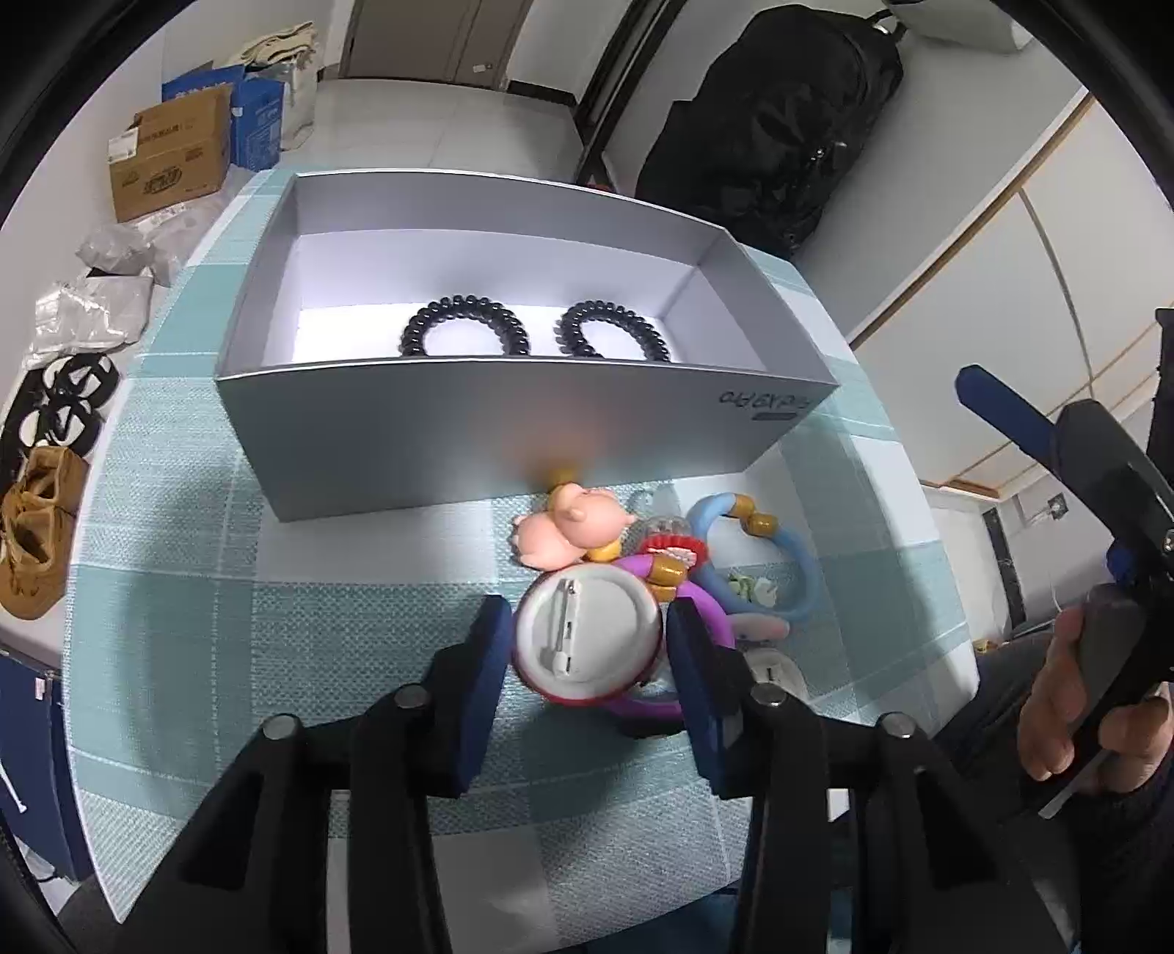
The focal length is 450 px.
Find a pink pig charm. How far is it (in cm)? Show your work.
Position in the image: (580, 521)
Edge pixels: (512, 536), (627, 513)
Span in the image = √((627 − 512)² + (536 − 513)²) = 117 px
Real span ≈ 3.5 cm
Depth = focal length × real span / span in the image = 450 × 3.5 / 117 = 13.5 cm
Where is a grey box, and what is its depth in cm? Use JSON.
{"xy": [344, 425], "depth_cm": 8.7}
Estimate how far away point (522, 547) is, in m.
0.131
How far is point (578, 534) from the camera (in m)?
0.129
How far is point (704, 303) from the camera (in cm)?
19.4
